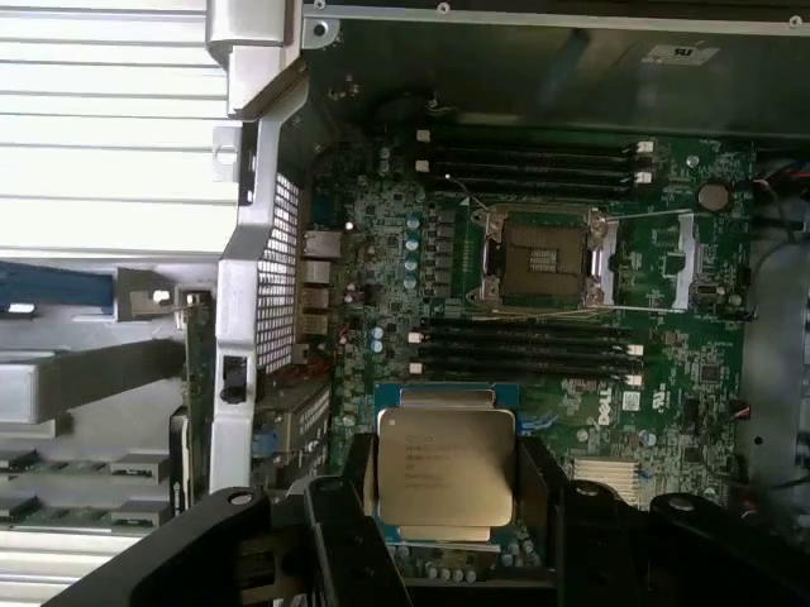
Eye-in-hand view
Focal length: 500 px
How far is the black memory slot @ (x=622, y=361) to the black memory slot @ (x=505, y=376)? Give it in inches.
3 inches.

